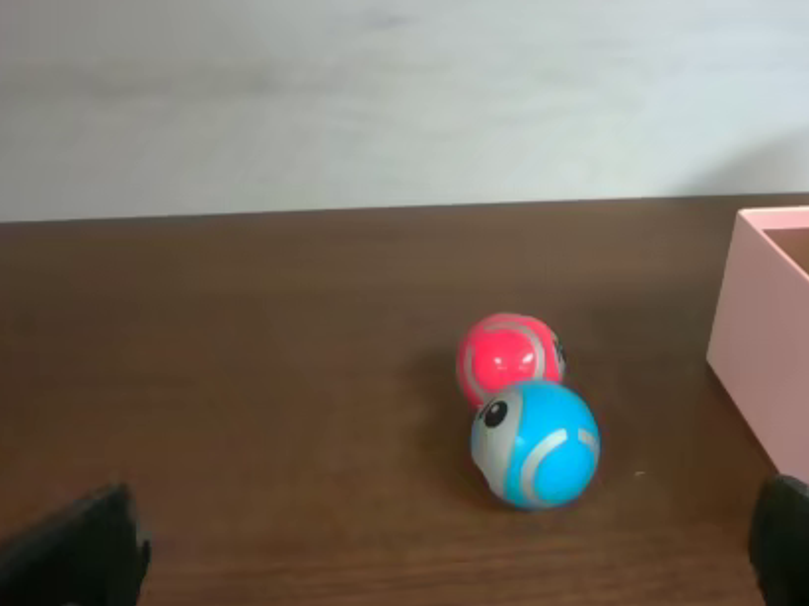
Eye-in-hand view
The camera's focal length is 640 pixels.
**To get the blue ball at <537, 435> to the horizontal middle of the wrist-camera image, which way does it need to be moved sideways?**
Left

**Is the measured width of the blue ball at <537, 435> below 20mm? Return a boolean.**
False

